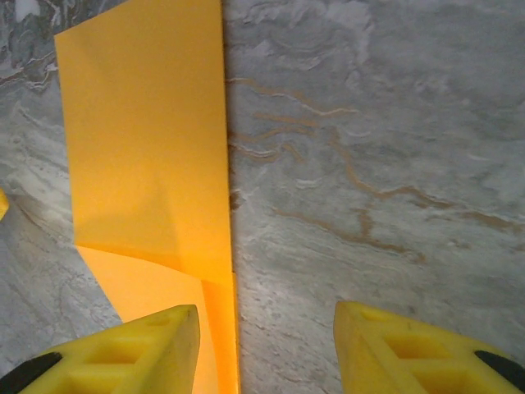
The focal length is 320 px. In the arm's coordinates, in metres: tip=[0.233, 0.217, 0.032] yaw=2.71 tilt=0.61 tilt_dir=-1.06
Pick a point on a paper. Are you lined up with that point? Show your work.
Paper: pixel (141, 69)
Going straight down, the gripper lands at: (292, 297)
Error right in the image: about -0.063 m
Error up in the image: about 0.083 m
Image right, in the arm's axes = (cos(yaw), sin(yaw)) = (cos(2.71), sin(2.71)) = (-0.908, 0.418)
Image up, in the arm's axes = (-sin(yaw), cos(yaw)) = (-0.418, -0.908)
Move = error right * image right + error up * image up = -0.063 * (-0.908, 0.418) + 0.083 * (-0.418, -0.908) = (0.023, -0.102) m
Target = tip + move = (0.233, 0.217) + (0.023, -0.102) = (0.256, 0.115) m
Distance to move = sqrt(0.023^2 + (-0.102)^2) = 0.105 m
Lined up (within 0.02 m)? 0.105 >= 0.02, so no
